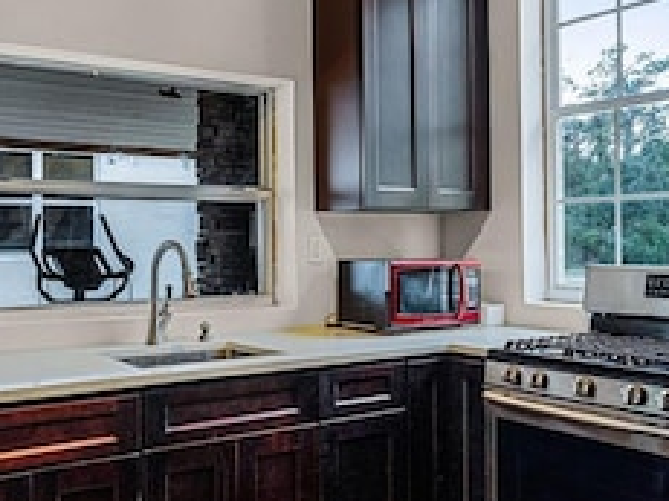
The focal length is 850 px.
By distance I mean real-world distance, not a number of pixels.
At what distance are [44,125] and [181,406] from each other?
1150 mm

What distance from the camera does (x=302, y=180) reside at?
344 cm

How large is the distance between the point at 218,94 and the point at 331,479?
5.12 feet

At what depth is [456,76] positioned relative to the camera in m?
3.55

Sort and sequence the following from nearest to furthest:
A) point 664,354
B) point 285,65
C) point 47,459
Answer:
point 47,459 → point 664,354 → point 285,65

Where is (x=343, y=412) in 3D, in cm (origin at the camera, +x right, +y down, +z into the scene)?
(2, 52, 273)

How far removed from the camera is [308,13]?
11.3 ft

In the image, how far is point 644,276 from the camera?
2963 millimetres

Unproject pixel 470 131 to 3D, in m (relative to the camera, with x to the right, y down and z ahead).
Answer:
(0.56, -0.50, 3.63)

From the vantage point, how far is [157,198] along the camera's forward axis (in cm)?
313

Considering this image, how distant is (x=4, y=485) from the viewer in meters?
2.05

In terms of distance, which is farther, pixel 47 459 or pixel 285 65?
pixel 285 65

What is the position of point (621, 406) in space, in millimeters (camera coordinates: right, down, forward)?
(773, 424, 2387)

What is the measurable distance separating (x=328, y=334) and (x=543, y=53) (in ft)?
4.89

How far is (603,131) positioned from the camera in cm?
341

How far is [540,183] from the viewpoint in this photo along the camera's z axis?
359cm

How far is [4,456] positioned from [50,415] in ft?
0.48

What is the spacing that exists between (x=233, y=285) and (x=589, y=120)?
1569 mm

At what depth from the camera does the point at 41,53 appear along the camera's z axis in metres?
2.75

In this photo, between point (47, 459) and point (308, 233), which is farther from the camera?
point (308, 233)

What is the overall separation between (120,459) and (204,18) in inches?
66.9

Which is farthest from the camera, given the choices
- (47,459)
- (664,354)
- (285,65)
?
(285,65)
